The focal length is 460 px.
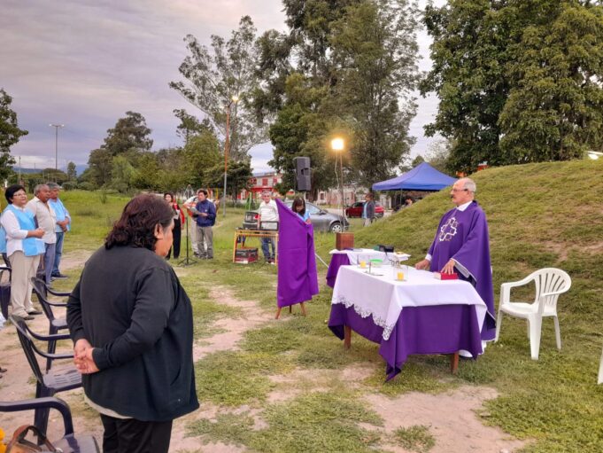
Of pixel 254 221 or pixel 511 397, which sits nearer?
pixel 511 397

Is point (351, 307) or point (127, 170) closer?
point (351, 307)

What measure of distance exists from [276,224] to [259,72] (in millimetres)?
31812

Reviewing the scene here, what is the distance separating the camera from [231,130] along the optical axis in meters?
44.2

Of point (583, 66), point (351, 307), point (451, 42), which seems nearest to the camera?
point (351, 307)

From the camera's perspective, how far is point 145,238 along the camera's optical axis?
1.89 metres

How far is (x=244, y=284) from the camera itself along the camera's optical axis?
30.0ft

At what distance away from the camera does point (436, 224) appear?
12.4 m

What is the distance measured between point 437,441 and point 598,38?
21014 millimetres

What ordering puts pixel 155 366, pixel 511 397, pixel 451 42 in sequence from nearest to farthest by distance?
pixel 155 366
pixel 511 397
pixel 451 42

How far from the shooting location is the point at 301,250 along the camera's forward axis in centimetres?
644

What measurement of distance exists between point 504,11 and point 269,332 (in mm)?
20399

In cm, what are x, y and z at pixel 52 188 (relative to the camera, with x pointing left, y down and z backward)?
(437, -67, -809)

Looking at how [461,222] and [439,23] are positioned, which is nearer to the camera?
[461,222]

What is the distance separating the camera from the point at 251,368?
469cm

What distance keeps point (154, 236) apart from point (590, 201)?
35.4 ft

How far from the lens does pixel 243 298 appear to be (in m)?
7.98

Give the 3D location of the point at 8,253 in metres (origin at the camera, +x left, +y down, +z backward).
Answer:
(3.74, 0.34, -5.87)

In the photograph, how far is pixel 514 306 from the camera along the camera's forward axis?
5.61m

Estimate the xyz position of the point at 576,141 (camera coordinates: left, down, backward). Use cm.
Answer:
(-1132, -350, -1894)

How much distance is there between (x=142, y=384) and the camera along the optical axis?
1.84 m

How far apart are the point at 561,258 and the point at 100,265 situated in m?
8.98

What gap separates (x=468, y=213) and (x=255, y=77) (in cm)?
3899
